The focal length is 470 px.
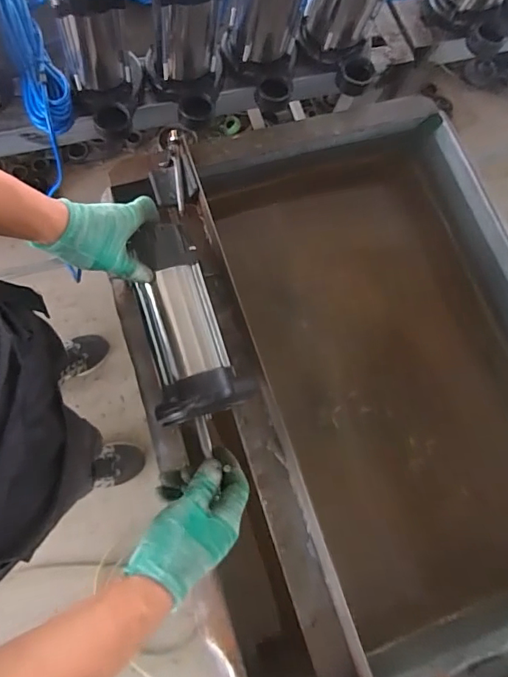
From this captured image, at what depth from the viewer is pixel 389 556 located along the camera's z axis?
79.4 centimetres

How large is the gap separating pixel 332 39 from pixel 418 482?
2.324ft

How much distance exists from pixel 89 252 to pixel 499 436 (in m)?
0.697

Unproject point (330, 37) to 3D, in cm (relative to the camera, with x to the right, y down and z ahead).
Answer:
(11.2, -46.7, 67.8)

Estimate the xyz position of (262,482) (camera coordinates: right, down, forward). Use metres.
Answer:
(0.002, 0.166, 0.607)

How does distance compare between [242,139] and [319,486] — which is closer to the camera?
[242,139]

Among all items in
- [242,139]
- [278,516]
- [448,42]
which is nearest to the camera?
[278,516]

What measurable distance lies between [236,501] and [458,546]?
0.458 meters

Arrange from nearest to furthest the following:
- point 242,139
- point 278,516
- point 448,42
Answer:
1. point 278,516
2. point 242,139
3. point 448,42

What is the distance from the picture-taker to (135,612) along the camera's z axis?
1.329 feet

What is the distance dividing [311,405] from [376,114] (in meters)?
0.491

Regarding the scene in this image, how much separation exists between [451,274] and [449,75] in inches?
50.03

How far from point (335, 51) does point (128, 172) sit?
1.238 feet

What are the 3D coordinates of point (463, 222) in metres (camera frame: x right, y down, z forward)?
(0.333, -0.203, 0.798)

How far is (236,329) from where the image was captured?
644 millimetres

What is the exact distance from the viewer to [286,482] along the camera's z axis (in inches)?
24.11

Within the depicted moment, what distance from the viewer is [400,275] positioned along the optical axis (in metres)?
0.845

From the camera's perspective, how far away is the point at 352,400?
852mm

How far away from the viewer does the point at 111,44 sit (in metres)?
0.647

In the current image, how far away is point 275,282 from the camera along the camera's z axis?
0.866 metres

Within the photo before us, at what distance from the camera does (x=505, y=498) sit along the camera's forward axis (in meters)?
0.802

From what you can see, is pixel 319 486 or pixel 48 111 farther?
pixel 319 486
